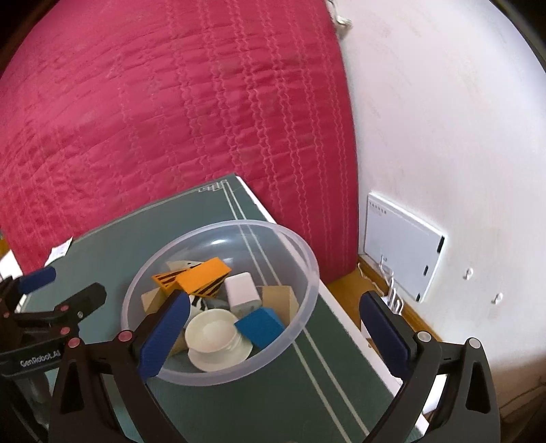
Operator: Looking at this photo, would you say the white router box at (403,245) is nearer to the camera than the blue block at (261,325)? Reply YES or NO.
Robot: NO
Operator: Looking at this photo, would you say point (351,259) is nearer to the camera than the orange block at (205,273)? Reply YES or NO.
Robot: NO
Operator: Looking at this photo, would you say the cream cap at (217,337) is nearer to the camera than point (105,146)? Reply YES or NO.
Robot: YES
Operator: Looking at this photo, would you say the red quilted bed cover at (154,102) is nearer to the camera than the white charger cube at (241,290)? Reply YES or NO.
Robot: NO
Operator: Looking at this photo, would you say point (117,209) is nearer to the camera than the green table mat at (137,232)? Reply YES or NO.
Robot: NO
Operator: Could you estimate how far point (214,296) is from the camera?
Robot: approx. 8.6 inches
